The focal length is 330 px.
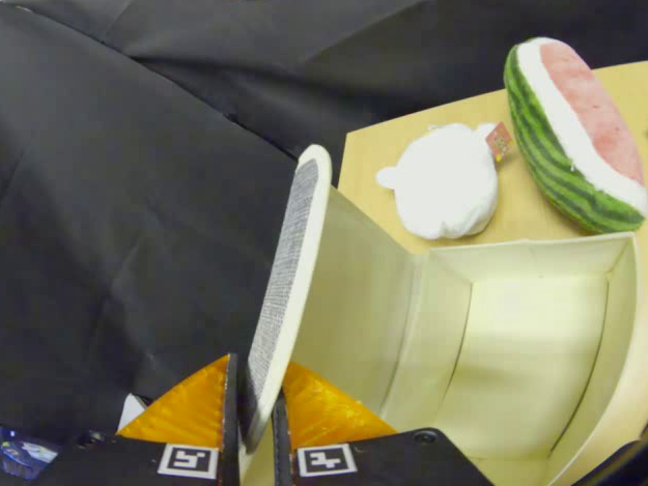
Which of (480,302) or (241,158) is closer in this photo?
(480,302)

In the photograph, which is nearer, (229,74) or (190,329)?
(229,74)

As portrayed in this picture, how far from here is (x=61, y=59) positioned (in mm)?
466

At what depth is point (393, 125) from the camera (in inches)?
24.55

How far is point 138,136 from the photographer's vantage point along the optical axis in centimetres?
65.4

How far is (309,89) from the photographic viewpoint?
0.666 metres

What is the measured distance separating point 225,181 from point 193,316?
434 millimetres

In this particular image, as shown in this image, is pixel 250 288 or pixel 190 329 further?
pixel 250 288

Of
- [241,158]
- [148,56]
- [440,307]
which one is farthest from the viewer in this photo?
[241,158]

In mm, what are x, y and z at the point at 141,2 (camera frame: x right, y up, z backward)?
(-347, 561, -426)

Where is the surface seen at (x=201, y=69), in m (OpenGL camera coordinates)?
(-0.269, 0.458, -0.635)

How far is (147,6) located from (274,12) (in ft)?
0.915

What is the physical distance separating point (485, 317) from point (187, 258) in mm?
704

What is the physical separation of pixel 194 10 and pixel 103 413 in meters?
1.249

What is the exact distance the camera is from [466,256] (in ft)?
1.037

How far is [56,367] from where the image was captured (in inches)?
24.24

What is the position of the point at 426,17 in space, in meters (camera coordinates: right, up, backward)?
(0.203, 0.430, -0.426)

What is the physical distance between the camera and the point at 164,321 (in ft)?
2.642

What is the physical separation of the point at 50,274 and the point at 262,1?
825 millimetres

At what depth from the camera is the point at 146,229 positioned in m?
0.725

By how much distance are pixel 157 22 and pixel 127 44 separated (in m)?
0.127

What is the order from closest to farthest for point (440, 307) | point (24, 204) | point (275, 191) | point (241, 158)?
point (440, 307)
point (24, 204)
point (241, 158)
point (275, 191)

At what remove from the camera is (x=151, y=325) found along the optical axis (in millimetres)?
784
